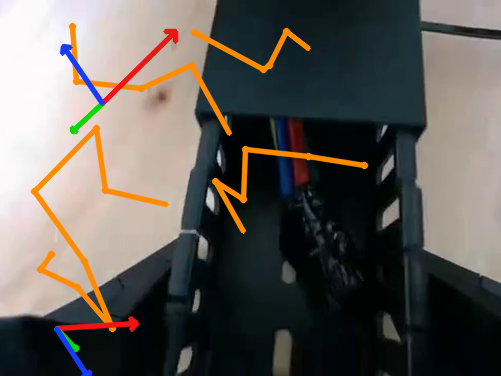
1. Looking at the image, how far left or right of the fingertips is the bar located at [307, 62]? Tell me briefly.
About 3mm to the right.
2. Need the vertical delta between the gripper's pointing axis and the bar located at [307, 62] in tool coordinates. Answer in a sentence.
Offset is 57mm up.
